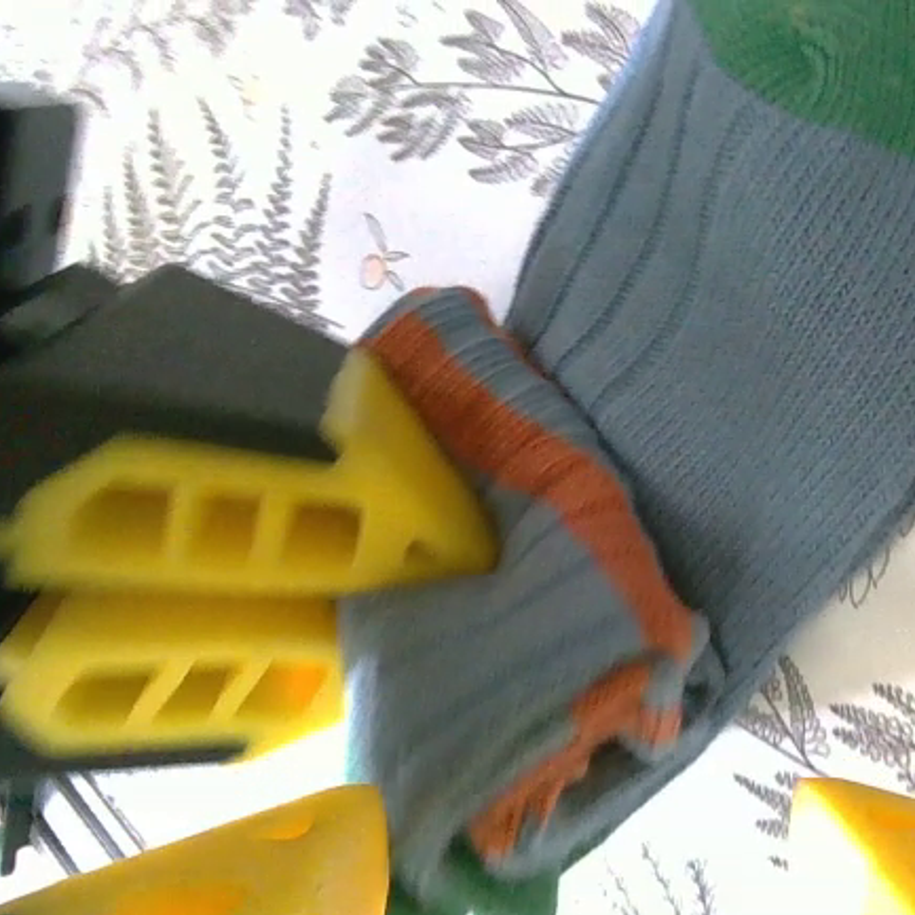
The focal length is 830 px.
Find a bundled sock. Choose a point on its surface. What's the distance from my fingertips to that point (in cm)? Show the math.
Where the fingertips would meet: at (589, 820), depth ≈ 9.3 cm
Bundled sock: at (823, 231), depth ≈ 10.9 cm
Ahead = object depth - fingertip depth = 10.9 - 9.3 = 1.6 cm
Right of the fingertips ≈ 3.1 cm
Down from the fingertips ≈ -7.2 cm
Total distance = √(ahead² + right² + down²) = √(1.6² + 3.1² + (-7.2)²) = 8.0 cm
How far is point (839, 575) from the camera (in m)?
0.12
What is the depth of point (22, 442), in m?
0.09
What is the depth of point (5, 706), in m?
0.10
